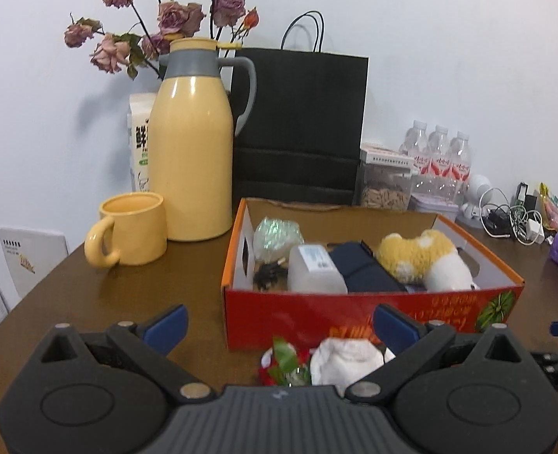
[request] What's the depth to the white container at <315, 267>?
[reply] 268 millimetres
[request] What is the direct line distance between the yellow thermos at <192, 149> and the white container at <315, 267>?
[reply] 252 millimetres
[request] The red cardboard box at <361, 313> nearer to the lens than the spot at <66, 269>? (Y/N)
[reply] Y
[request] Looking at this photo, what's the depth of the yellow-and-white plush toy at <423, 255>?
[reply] 306 millimetres
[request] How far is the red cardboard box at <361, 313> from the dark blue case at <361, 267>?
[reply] 85 millimetres
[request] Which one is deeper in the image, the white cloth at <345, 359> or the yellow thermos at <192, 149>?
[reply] The yellow thermos
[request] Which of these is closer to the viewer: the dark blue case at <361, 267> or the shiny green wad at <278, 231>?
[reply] The dark blue case
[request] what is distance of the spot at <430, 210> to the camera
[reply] 550 millimetres
